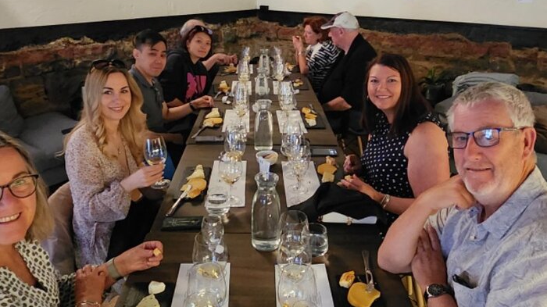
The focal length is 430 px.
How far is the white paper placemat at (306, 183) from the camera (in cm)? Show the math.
Edge pixels: (289, 161), (289, 207)
True size ≈ 20.9 cm
Apparent size = 207 − 161 = 46 px
Depth = focal length × true size ÷ apparent size = 430 × 20.9 ÷ 46 = 195.4 cm
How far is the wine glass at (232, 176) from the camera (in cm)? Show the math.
Edge pixels: (232, 153), (231, 206)
True size ≈ 25.1 cm
Apparent size = √((232 − 231)² + (206 − 153)²) = 53 px
Depth = focal length × true size ÷ apparent size = 430 × 25.1 ÷ 53 = 203.6 cm
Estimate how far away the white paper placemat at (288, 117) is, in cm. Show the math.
Edge pixels: (275, 111), (307, 132)
True size ≈ 25.8 cm
Apparent size = √((307 − 275)² + (132 − 111)²) = 38 px
Depth = focal length × true size ÷ apparent size = 430 × 25.8 ÷ 38 = 291.9 cm
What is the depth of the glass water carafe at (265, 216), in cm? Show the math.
Edge pixels: (268, 172), (263, 251)
True size ≈ 28.4 cm
Apparent size = √((268 − 263)² + (251 − 172)²) = 79 px
Depth = focal length × true size ÷ apparent size = 430 × 28.4 ÷ 79 = 154.6 cm
